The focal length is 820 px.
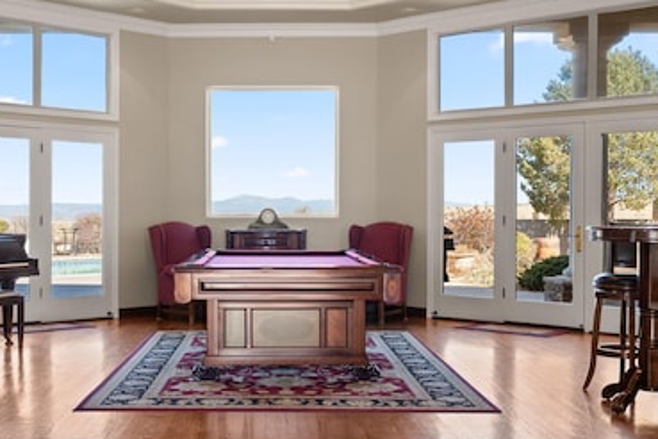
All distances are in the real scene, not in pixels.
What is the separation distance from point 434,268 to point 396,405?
14.8 ft

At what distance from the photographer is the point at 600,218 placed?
28.5ft

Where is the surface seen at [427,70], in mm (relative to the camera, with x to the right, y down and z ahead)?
(1140, -1744, 9717)

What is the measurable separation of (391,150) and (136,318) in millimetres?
3645

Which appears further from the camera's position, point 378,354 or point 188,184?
point 188,184

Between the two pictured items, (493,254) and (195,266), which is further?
(493,254)

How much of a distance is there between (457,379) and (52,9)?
19.9ft

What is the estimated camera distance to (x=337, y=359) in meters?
6.16

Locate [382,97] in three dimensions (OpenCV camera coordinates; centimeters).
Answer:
(65, -149, 1011)

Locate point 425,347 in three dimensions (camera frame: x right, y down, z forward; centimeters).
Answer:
(89, 118, 771)

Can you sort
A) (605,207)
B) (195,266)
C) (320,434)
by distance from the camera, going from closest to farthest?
(320,434), (195,266), (605,207)

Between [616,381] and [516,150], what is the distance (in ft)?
11.7

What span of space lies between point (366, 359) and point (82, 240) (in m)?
4.54

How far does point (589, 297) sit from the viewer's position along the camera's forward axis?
880 centimetres

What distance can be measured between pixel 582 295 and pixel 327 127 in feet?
11.7

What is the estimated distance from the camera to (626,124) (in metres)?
8.55

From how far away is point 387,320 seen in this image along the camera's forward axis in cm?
939

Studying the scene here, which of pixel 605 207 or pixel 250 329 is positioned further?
pixel 605 207

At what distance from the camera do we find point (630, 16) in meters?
8.59

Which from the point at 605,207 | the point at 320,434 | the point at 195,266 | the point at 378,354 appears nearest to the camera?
the point at 320,434

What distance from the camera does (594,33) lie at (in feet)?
28.8

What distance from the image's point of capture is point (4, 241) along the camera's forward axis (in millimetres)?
7395

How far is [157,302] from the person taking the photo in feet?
31.5
